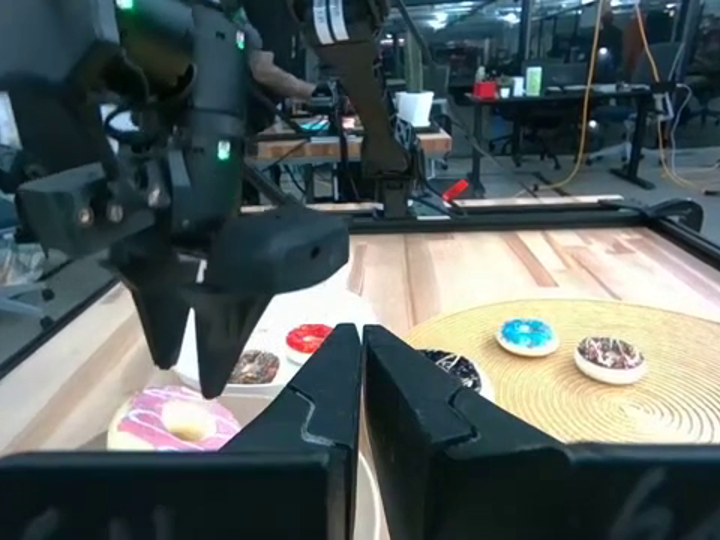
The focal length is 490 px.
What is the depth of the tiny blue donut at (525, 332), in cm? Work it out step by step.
Real span: about 4.2 cm
Edges: (501, 333), (552, 333)
Span in pixels = 552 - 501 = 51 px
Depth = focal length * real span / span in pixels = 490 * 4.2 / 51 = 40.4 cm
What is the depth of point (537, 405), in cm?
35.5
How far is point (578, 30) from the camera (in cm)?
376.3
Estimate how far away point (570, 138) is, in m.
4.136
